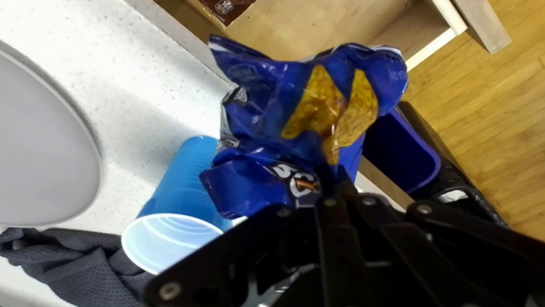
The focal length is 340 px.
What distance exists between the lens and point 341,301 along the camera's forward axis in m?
0.074

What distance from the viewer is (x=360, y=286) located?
0.079m

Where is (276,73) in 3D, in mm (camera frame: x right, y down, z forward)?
(2, -34, 143)

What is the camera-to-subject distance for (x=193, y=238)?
0.316m

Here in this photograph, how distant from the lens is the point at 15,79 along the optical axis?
0.310m

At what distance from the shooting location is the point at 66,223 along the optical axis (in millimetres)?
444

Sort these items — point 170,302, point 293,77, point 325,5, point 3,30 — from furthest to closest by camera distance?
1. point 325,5
2. point 3,30
3. point 293,77
4. point 170,302

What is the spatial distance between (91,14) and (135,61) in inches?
1.84

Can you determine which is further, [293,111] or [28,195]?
[28,195]

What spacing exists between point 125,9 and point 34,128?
0.171 meters

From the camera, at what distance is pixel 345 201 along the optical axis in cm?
13.5

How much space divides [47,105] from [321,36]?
12.28 inches

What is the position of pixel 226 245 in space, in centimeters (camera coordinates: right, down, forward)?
(-1.4, 2.8, 10.3)

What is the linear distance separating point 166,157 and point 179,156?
65mm

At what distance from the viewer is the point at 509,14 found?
3.420 feet

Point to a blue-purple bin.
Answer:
(434,160)

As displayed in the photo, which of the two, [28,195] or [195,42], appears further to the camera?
[28,195]

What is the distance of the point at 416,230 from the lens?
0.103 m
